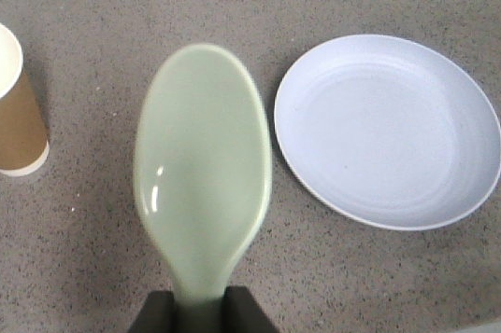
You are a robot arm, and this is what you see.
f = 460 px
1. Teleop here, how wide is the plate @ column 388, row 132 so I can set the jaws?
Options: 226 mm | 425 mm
226 mm
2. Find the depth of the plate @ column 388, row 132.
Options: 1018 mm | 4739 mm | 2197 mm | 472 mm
472 mm
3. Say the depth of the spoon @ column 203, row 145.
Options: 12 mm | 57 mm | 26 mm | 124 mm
124 mm
